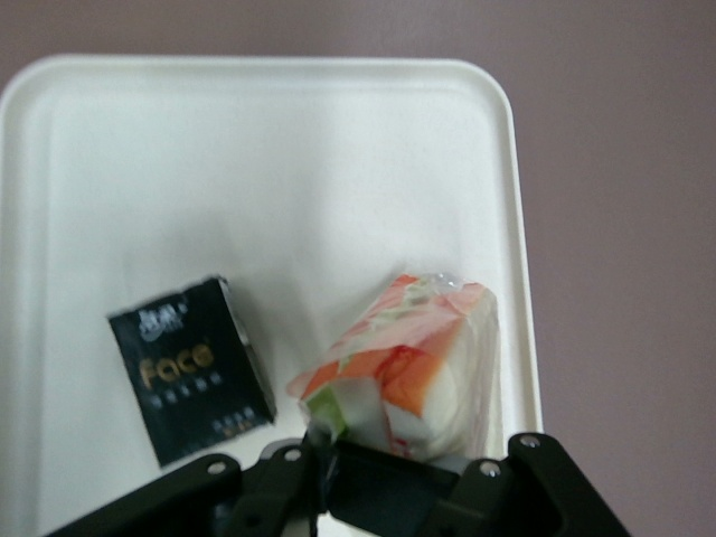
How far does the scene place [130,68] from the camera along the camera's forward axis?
9.15 inches

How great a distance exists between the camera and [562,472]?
0.097m

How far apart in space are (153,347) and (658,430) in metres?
0.272

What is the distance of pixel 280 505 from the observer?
0.086m

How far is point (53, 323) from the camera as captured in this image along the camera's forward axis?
0.214 m

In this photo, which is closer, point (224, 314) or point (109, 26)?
point (224, 314)

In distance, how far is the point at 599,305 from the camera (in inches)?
9.76

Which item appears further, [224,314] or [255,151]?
[255,151]

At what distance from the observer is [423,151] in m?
0.246

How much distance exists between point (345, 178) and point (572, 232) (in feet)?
0.447

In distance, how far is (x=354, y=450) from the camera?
0.112 meters

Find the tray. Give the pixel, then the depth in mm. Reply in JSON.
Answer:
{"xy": [225, 168], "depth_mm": 233}

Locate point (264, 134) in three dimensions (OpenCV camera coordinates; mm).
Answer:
(-54, -74, 237)

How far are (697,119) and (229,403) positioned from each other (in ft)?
1.054

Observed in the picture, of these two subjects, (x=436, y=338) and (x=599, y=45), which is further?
(x=599, y=45)

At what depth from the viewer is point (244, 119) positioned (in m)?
0.237

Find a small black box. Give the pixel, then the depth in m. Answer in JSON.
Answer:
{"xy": [190, 368], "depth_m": 0.191}

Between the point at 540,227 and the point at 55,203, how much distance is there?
0.265 metres

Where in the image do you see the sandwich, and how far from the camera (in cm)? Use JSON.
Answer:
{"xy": [417, 357], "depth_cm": 12.8}

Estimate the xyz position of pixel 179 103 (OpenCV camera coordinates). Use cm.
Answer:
(-10.0, -9.1, 23.4)
